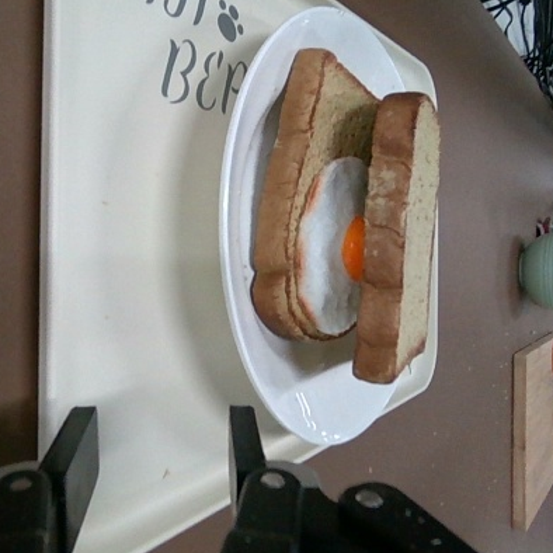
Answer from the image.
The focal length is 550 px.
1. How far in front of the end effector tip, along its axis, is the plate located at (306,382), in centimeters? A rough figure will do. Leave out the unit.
12
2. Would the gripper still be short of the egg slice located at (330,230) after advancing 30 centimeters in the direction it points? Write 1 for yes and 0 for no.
0
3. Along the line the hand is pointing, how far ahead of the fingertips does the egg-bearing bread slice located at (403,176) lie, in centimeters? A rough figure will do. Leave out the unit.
9
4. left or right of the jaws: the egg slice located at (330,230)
right
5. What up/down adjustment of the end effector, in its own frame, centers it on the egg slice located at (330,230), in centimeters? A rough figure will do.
5 up
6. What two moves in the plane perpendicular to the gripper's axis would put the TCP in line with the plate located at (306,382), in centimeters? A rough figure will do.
7 to the right, 3 down
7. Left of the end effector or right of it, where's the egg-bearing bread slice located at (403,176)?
right
